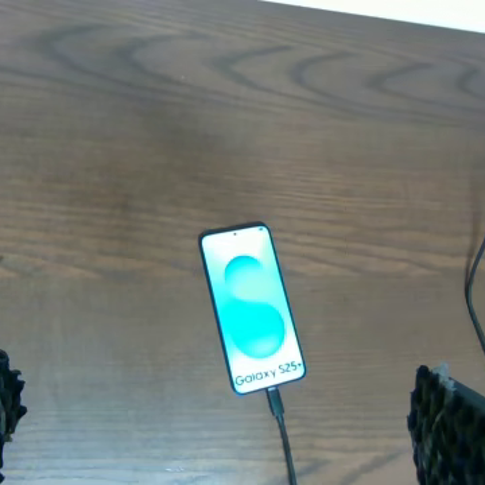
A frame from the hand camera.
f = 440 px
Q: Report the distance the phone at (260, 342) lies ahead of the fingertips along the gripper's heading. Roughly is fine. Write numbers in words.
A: Twenty-six centimetres
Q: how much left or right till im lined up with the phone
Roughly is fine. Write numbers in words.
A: Right: four centimetres
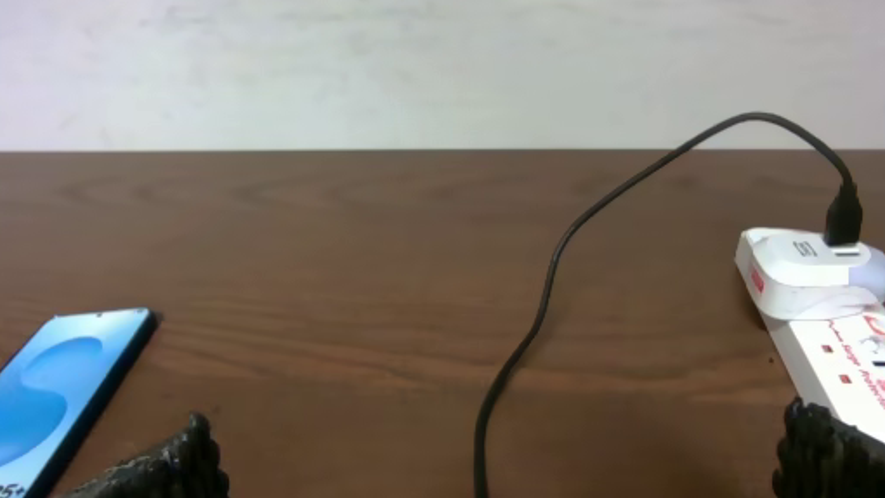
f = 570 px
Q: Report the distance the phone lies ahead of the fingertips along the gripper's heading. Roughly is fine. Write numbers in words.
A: Fifteen centimetres
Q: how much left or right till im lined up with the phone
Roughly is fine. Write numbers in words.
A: Left: twenty-five centimetres
